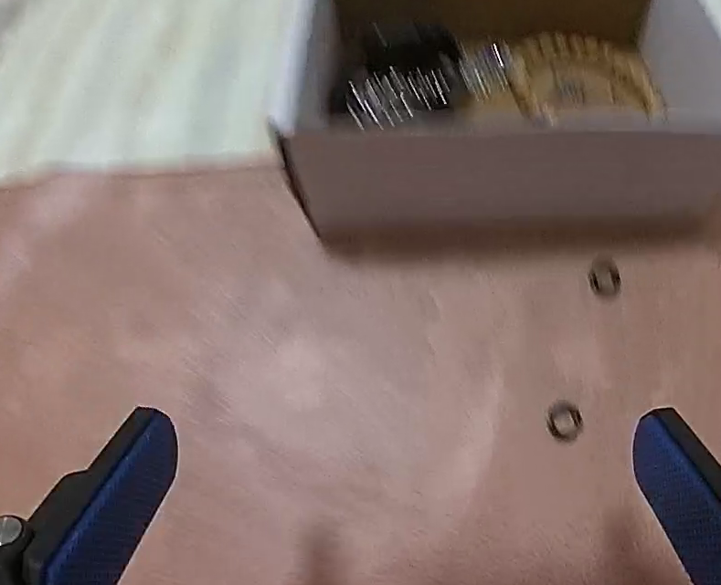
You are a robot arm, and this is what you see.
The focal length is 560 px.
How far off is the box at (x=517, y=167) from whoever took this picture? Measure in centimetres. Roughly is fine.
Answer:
19 cm
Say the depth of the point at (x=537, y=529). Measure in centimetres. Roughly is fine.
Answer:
18 cm
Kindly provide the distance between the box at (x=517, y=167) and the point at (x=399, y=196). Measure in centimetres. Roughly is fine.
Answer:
5 cm
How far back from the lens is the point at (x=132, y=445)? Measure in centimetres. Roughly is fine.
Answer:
9 cm
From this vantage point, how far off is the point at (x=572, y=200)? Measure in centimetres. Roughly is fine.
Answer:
21 cm
